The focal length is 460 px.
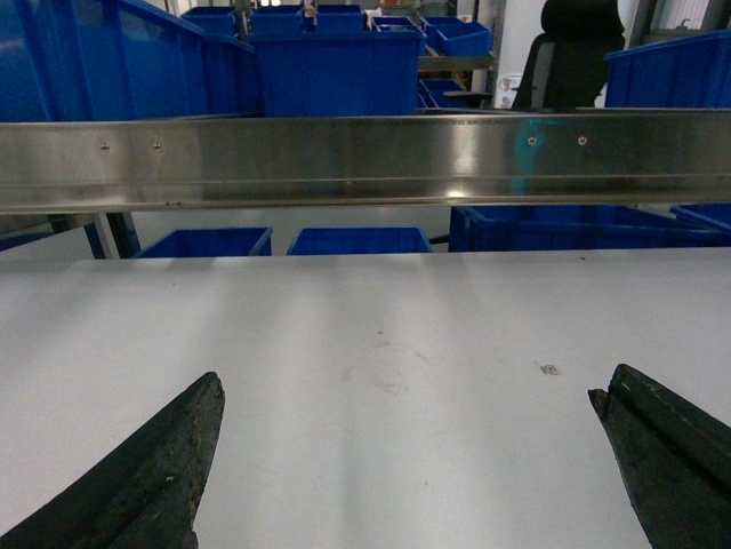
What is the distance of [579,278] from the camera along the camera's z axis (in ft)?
1.81

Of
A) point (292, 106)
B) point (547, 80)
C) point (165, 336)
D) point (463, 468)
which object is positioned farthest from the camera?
point (547, 80)

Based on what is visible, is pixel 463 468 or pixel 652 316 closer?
pixel 463 468

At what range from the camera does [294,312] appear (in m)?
0.49

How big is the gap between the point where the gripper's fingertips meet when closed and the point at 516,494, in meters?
0.25

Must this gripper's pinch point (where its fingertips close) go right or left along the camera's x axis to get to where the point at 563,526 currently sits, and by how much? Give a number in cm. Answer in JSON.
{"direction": "right", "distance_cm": 10.7}

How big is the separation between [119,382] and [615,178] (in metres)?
0.55

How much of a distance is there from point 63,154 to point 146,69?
226 millimetres

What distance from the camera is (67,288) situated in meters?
0.54

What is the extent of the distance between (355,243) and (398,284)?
98.9 centimetres

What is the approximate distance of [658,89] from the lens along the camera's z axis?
1085mm

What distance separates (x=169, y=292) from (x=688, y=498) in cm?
53.6

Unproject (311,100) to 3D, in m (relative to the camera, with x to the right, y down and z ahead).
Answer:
(-0.133, -0.383, 0.947)

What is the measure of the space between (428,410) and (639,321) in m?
0.26

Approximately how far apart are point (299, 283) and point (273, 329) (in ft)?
0.31

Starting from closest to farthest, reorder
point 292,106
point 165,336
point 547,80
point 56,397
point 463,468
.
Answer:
1. point 463,468
2. point 56,397
3. point 165,336
4. point 292,106
5. point 547,80

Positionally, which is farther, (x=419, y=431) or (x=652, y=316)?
(x=652, y=316)

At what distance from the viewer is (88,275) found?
0.57 metres

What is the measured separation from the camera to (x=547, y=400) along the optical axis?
0.38 m

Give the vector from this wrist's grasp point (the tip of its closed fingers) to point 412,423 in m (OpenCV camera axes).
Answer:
(0.020, 0.083, 0.258)

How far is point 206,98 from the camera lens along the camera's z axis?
868 mm

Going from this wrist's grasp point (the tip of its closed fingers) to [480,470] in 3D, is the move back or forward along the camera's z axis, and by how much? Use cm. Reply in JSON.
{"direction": "forward", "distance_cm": 22.1}

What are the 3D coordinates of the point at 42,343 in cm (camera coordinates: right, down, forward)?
(-32.7, 5.6, 45.1)

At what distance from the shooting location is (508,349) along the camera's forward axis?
43.6 cm

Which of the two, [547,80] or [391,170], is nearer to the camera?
[391,170]

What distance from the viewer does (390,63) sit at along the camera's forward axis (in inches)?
36.42

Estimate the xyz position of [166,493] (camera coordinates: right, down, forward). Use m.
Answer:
(-0.035, 0.034, 0.076)
